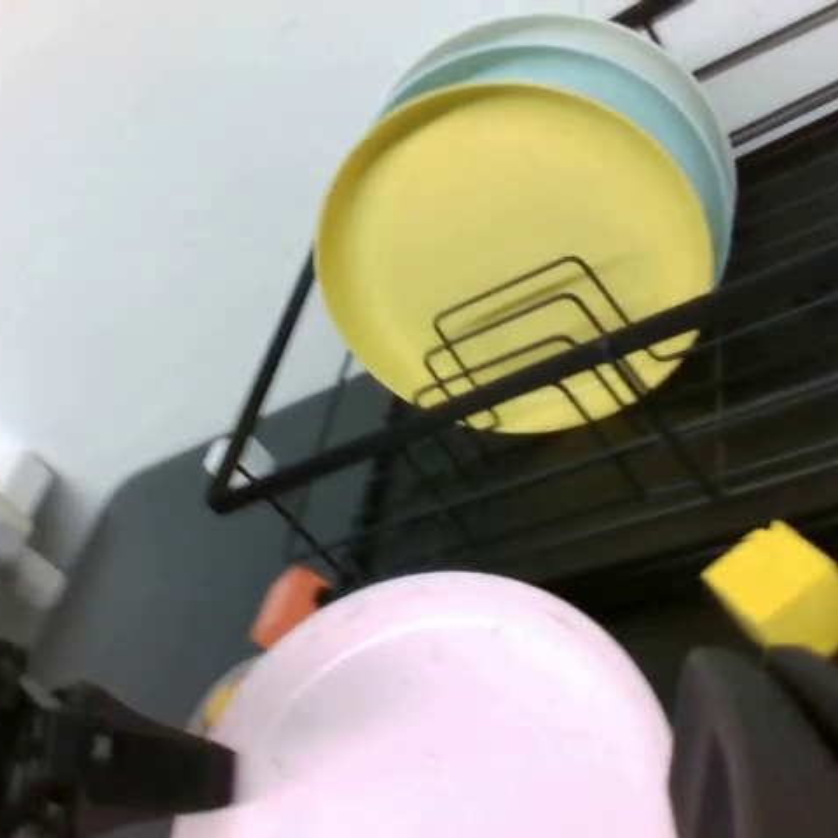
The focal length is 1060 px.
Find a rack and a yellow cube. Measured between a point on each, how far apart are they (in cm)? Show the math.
Rack: at (769, 426), depth ≈ 49.1 cm
Yellow cube: at (788, 594), depth ≈ 40.0 cm
Difference across the image ≈ 7.1 cm
Depth difference = 49.1 - 40.0 = 9.1 cm
Total distance = sqrt(difference across the image^2 + depth difference^2) = sqrt(7.1^2 + 9.1^2) = 11.5 cm
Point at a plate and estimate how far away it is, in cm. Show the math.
Position in the image: (482, 184)
Edges: (324, 293), (666, 152)
Apparent size = sqrt((666 - 324)^2 + (293 - 152)^2) = 370 px
True size ≈ 18.3 cm
Distance = focal length * true size / apparent size = 1060 * 18.3 / 370 = 52.4 cm
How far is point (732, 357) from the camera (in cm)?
53.9
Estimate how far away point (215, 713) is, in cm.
56.5
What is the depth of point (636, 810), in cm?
34.6
